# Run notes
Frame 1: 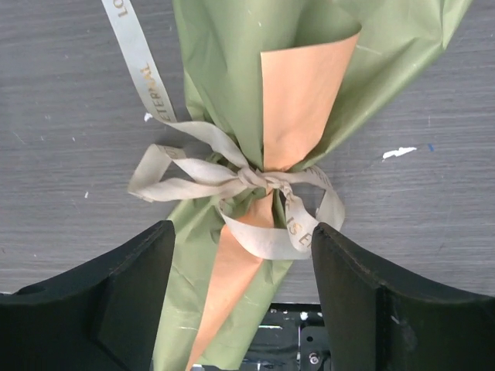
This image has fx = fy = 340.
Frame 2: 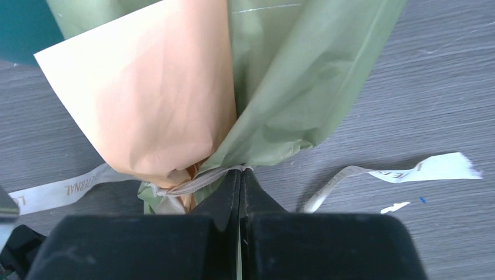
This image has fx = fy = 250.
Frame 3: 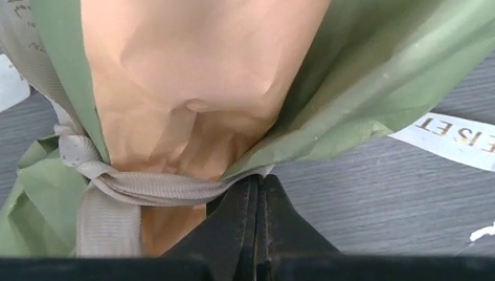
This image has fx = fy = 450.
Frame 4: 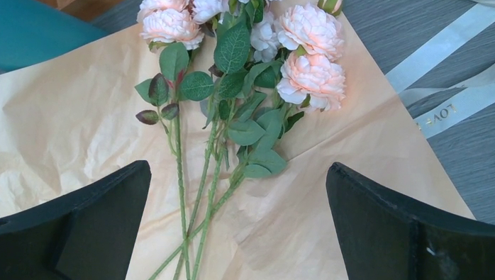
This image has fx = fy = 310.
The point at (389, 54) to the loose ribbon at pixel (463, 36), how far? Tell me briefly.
That's roughly 0.071m.
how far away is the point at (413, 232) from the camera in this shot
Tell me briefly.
0.076m.
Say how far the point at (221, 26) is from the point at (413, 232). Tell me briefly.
Straight line: 0.291m.
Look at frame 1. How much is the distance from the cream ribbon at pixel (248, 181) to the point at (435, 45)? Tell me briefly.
0.153m
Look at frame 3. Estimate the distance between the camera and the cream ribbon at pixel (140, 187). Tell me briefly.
Maybe 0.122m.
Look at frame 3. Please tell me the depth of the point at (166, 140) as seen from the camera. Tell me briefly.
The depth is 0.121m.
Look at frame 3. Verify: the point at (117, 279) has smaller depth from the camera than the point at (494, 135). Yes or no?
Yes
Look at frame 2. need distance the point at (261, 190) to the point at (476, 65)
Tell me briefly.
Just about 0.246m.
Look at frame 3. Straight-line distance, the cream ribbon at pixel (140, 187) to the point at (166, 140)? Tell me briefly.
The distance is about 0.014m.
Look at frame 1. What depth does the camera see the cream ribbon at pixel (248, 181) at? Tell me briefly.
The depth is 0.244m.
